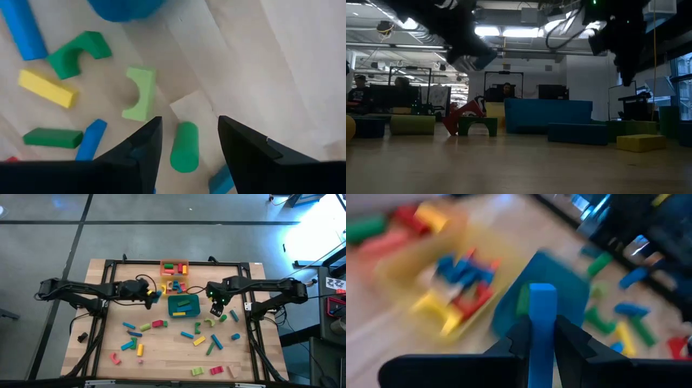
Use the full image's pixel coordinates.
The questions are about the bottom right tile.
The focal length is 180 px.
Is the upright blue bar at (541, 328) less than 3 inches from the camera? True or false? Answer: false
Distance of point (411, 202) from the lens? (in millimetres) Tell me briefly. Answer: Point (411, 202) has a depth from the camera of 329 millimetres.
